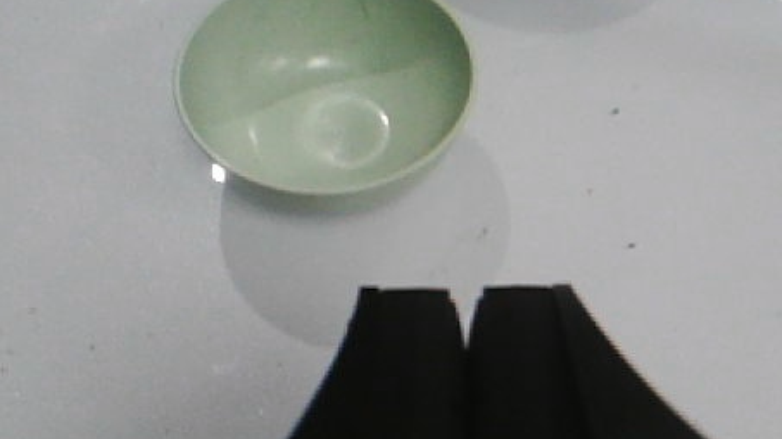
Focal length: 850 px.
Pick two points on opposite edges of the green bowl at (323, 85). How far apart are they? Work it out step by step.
Real size ≈ 13.7 cm
Edges: (175, 82), (470, 82)
Size in pixels = 470 − 175 = 295 px
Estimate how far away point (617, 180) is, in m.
0.43
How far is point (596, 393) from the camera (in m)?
0.09
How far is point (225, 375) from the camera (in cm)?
36.0
